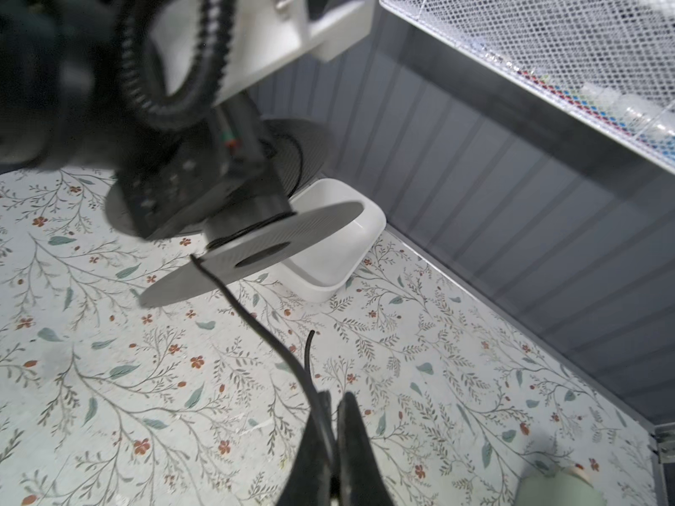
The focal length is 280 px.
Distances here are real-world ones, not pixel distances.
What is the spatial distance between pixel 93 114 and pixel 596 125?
41.1cm

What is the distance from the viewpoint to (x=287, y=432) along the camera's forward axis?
367mm

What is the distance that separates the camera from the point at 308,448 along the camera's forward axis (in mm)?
69

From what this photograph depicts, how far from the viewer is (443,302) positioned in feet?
1.85

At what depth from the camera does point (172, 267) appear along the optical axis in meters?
0.45

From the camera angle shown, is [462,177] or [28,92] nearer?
[28,92]

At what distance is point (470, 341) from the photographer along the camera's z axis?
52.7 centimetres

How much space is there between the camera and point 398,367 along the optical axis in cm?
46.0

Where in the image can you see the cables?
[272, 339]

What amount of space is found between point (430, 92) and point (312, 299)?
1.286ft

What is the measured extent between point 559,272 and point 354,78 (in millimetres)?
516

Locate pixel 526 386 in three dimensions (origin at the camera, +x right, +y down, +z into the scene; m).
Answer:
(0.331, 0.218, 0.503)

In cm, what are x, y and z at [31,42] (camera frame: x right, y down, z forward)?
(-8.3, -5.4, 7.5)

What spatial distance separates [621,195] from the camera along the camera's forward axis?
413mm

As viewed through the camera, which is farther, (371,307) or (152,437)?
(371,307)

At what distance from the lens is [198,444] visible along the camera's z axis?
33.6 centimetres

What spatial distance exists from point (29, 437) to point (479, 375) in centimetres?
59.9

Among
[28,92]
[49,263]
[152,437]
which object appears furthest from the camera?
[49,263]
